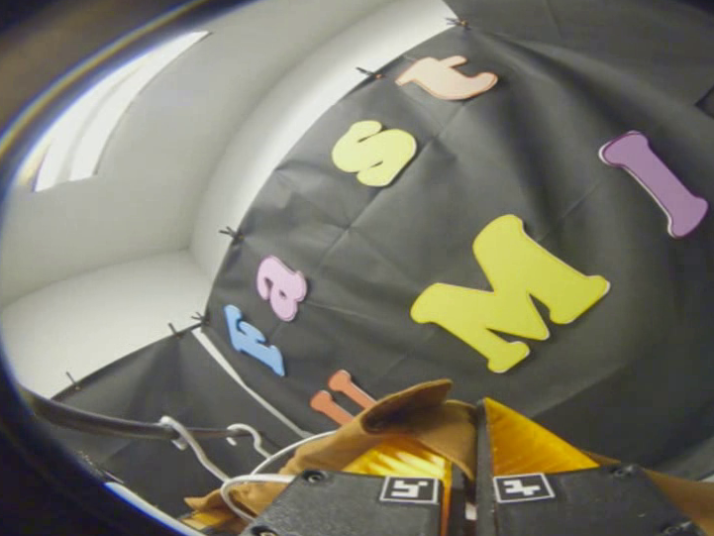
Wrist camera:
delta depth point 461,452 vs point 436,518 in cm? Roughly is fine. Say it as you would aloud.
three centimetres
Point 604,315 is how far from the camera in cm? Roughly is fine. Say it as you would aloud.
fifty-seven centimetres
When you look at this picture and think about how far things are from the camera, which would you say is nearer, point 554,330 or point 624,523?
point 624,523
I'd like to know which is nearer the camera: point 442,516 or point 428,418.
point 442,516
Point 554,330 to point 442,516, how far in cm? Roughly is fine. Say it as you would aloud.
seventy-five centimetres
